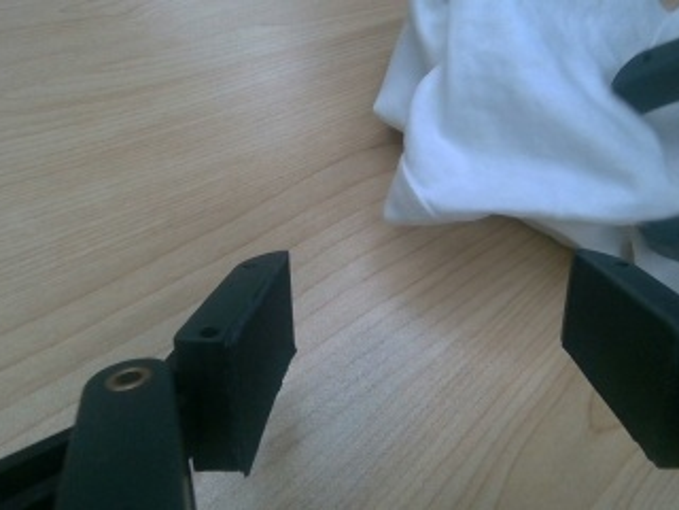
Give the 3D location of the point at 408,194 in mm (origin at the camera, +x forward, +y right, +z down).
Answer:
(141, 22, -19)

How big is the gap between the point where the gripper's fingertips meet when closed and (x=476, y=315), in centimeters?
5.1

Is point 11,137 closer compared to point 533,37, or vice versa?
point 533,37

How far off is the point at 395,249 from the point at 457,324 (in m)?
0.035

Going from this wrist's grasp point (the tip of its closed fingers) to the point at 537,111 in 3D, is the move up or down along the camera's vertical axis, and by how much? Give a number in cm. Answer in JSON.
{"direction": "up", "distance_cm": 5.0}

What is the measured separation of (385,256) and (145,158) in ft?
0.323

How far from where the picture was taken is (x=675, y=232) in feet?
0.403

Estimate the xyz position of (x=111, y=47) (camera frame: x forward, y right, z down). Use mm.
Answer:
(216, -102, -93)

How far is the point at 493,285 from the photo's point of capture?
161mm

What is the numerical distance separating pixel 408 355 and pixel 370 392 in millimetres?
17

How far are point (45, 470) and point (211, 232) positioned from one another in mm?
108

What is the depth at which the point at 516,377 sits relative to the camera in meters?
0.143

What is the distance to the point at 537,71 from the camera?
0.133 meters

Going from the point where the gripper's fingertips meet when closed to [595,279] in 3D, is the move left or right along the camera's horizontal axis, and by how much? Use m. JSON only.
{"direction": "right", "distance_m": 0.030}

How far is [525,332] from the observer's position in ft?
0.498

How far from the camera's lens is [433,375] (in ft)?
0.464

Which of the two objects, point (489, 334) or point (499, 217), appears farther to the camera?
point (499, 217)

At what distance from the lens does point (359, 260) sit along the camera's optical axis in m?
0.163

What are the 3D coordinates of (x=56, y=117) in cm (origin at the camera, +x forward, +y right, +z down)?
(18.9, -10.9, -5.3)

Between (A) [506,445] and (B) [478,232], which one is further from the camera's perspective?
(B) [478,232]

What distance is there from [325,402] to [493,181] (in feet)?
0.268

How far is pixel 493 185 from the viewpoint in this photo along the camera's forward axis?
0.133m

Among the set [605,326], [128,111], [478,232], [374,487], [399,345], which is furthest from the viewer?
[128,111]

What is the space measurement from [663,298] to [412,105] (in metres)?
0.101

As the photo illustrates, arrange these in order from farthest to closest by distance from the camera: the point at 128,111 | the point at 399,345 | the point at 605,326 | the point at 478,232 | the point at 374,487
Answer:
the point at 128,111, the point at 478,232, the point at 399,345, the point at 374,487, the point at 605,326

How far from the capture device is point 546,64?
13.5 cm

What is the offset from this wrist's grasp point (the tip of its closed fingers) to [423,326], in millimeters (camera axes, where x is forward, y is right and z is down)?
(39, 8, 16)
